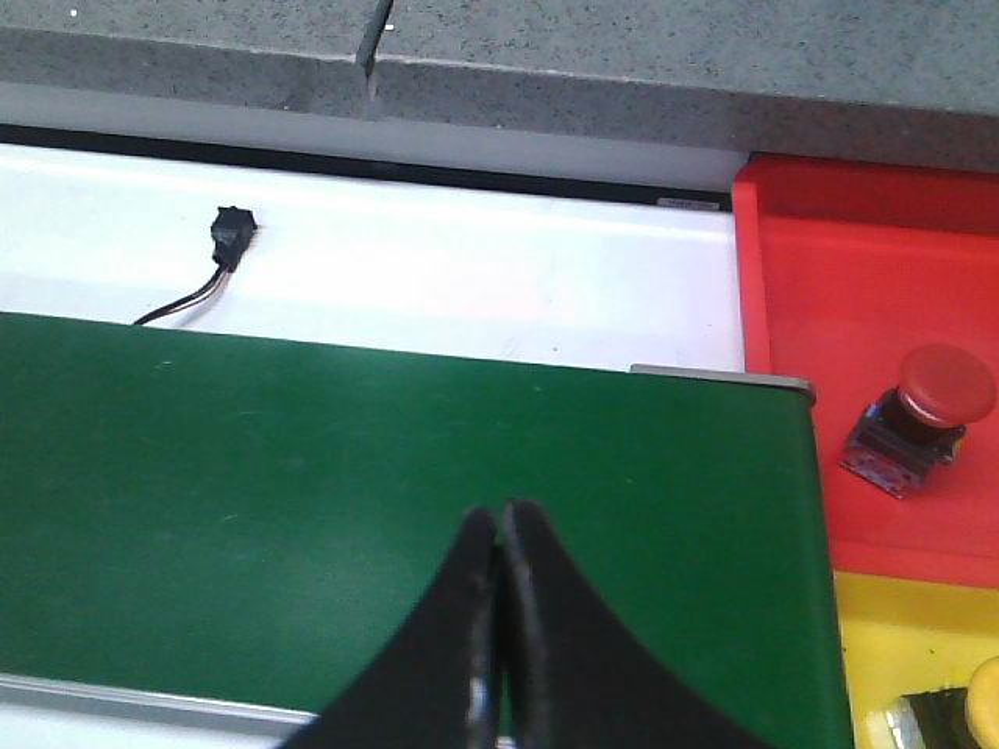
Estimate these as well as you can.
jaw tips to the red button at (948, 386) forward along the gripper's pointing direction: 202 millimetres
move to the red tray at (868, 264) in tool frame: 217 millimetres right; 39 millimetres down; 355 millimetres forward
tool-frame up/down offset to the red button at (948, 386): 54 millimetres down
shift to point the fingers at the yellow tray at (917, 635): 181 millimetres right; 163 millimetres down
